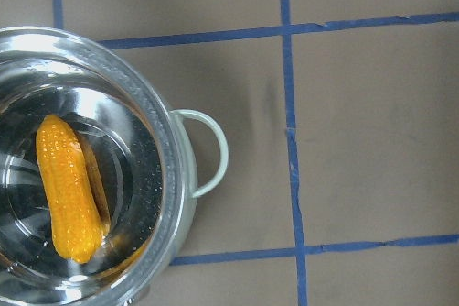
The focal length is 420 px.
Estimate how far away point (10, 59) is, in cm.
33.2
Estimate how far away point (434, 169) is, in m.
0.452
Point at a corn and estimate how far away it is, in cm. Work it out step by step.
Position in the image: (78, 228)
Edges: (44, 119), (87, 261)
Span in pixels = sqrt((87 - 44)^2 + (261 - 119)^2) = 148 px
True span ≈ 13.4 cm
Depth = focal length * true span / span in pixels = 420 * 13.4 / 148 = 38.0 cm
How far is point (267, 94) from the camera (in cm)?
44.9
